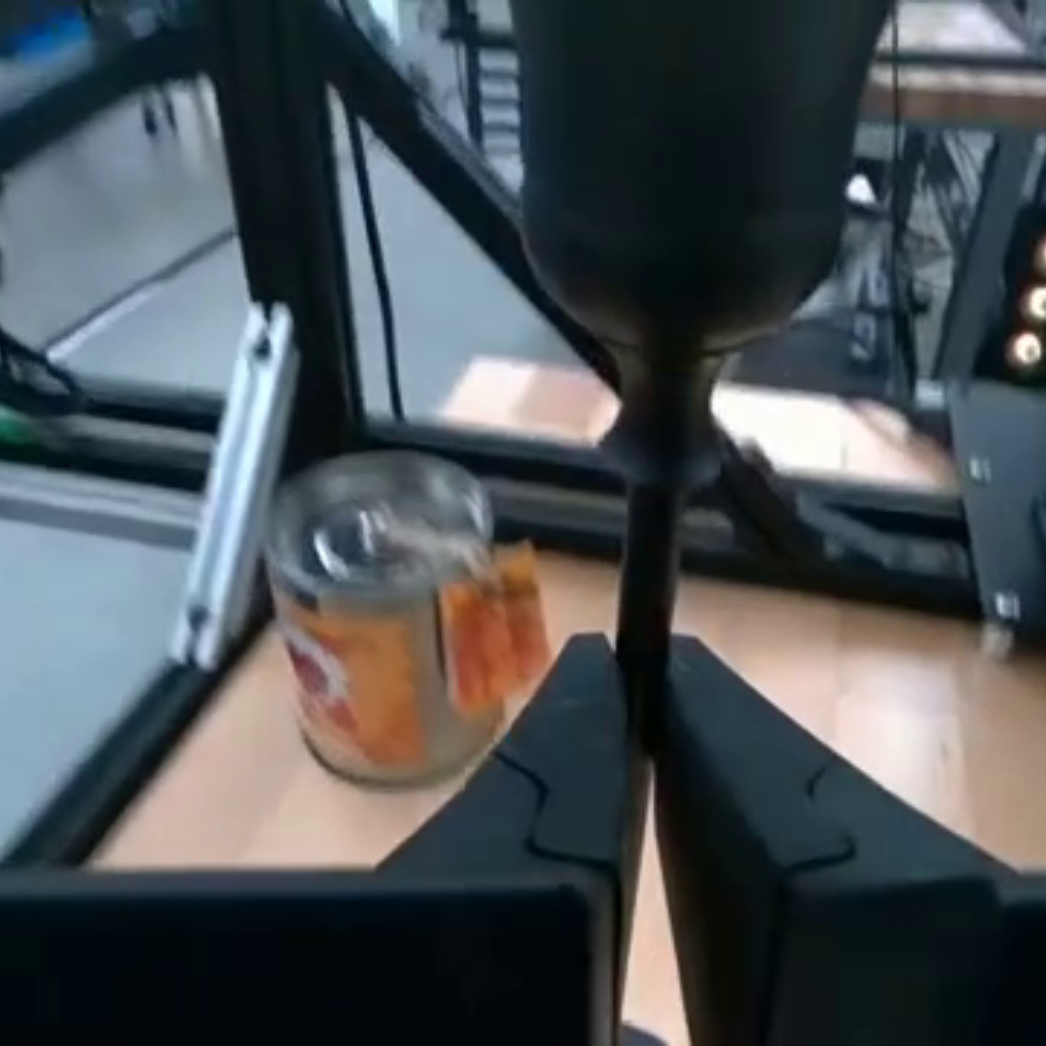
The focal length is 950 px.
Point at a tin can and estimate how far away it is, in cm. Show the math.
Location: (379, 533)
Opposite edges: (375, 453), (390, 781)
Span in pixels = sqrt((390 - 375)**2 + (781 - 453)**2) = 328 px
True span ~ 11.4 cm
Depth = focal length * true span / span in pixels = 950 * 11.4 / 328 = 33.0 cm
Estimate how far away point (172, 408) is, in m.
0.513
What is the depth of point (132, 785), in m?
0.334
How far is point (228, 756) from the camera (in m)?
0.343
